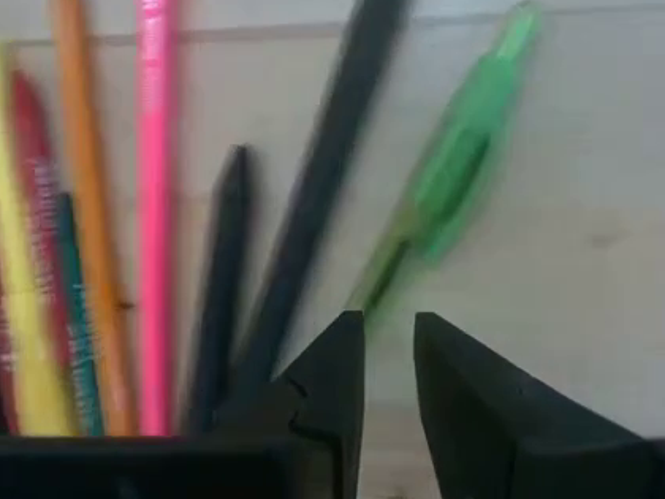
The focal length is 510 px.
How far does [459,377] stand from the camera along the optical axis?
76mm

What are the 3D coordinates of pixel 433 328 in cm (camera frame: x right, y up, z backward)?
(1.9, -1.5, -9.6)

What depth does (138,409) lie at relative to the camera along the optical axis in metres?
0.155

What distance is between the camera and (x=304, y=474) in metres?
0.039

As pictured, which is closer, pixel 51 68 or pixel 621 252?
pixel 621 252

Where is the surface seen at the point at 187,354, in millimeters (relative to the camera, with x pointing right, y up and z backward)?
(-41, -30, -148)

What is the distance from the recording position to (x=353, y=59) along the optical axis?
0.390ft

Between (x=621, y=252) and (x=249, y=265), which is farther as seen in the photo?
(x=249, y=265)

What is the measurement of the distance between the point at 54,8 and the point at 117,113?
36mm

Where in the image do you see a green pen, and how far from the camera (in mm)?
[458, 160], 112 mm

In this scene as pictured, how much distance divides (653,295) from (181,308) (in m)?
0.118

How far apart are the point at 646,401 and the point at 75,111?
16.4 centimetres

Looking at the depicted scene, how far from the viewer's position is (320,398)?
0.224 ft

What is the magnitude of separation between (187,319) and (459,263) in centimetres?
7.7

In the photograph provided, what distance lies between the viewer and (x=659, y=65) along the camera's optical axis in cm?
10.4

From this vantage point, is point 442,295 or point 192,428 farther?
point 192,428

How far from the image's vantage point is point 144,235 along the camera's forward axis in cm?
14.2

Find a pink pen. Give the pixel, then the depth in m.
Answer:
[155,192], 0.139 m

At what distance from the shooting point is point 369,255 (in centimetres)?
12.8
